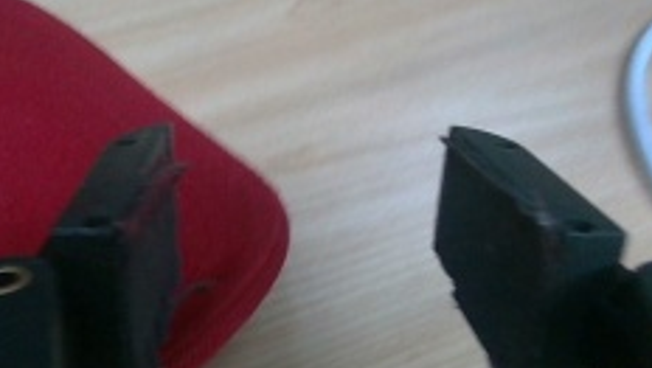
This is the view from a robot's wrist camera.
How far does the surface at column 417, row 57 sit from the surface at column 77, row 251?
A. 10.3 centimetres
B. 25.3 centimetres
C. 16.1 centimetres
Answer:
C
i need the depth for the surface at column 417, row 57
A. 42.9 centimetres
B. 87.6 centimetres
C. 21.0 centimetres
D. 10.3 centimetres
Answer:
C
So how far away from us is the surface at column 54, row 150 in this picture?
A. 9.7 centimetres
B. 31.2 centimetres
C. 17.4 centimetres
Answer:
C
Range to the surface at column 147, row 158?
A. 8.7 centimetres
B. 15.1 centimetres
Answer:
A
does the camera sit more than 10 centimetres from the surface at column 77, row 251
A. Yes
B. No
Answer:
B
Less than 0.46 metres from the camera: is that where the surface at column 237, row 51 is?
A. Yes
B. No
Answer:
A
